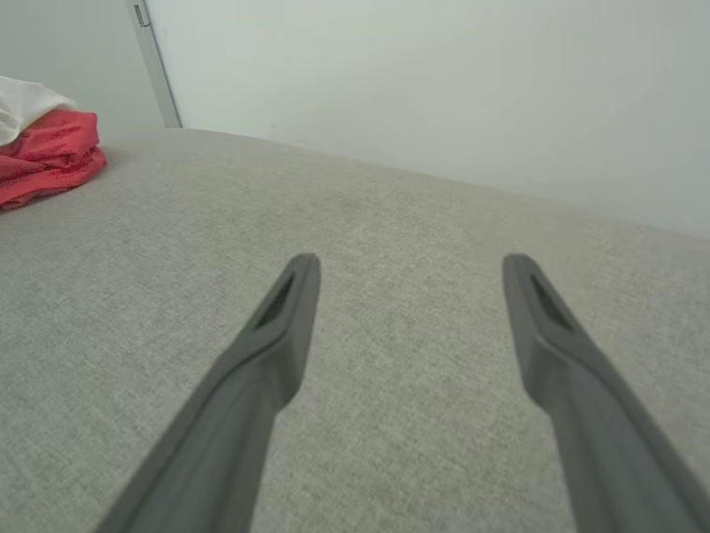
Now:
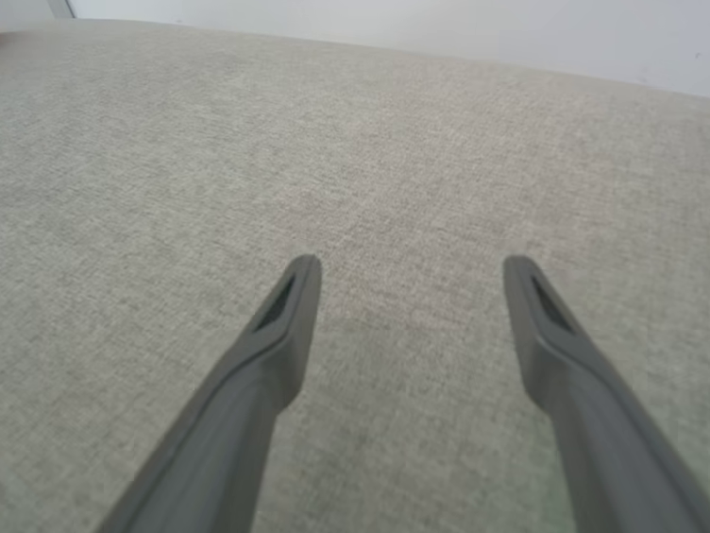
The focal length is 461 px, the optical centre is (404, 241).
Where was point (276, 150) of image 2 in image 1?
[409, 320]
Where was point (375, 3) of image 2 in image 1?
[456, 129]
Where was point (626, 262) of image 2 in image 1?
out of view
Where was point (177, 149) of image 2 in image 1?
[321, 311]
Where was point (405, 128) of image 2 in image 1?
hidden
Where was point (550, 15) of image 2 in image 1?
[626, 152]
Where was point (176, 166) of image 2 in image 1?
[324, 331]
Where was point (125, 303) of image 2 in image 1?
[308, 488]
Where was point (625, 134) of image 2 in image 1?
out of view
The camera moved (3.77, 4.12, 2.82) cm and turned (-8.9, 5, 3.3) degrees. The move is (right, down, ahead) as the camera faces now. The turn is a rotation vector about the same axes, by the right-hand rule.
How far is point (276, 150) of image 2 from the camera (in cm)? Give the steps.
Same point in image 1: (409, 320)
Lens distortion: small
With the camera's turn undone = (409, 320) rotated by (8.9, -5, -3.3) degrees = (371, 248)
Shift in y = 248 - 150 = 98 px
Pixels from centre = 248 - 241 = 7 px
Depth = (focal length × move down - pixels from centre × move ahead) / shift = (461 × 4.12 - 7 × 2.82) / 98 = (1899.32 - 19.74) / 98 = 1879.58 / 98 = 19.2 cm
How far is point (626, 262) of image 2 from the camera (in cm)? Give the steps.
Same point in image 1: out of view, so can't triangulate
Estimated depth ≈ 13.4 cm
